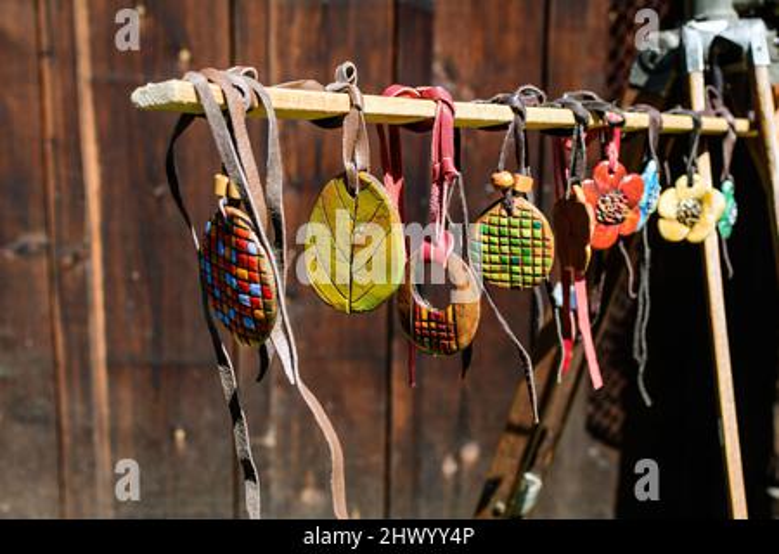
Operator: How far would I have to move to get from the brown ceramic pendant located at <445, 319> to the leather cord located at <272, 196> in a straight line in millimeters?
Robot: 98 millimetres
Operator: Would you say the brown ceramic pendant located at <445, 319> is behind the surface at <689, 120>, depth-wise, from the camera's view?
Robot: no
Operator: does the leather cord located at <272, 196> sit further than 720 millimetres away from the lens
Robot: no
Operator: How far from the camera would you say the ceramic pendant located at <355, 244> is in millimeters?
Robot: It's roughly 464 millimetres from the lens.
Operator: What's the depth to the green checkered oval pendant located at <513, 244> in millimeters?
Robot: I'd say 505 millimetres.
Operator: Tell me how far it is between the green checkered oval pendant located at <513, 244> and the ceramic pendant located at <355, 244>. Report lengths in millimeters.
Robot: About 79 millimetres apart.
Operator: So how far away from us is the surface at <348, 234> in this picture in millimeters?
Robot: It's 464 millimetres away.
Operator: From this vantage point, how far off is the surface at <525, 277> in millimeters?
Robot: The depth is 508 millimetres.
